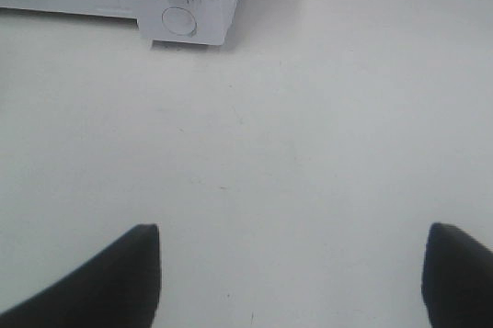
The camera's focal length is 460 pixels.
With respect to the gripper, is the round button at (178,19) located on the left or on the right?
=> Pretty sure it's left.
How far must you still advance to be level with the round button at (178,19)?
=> Roughly 16.0 in.
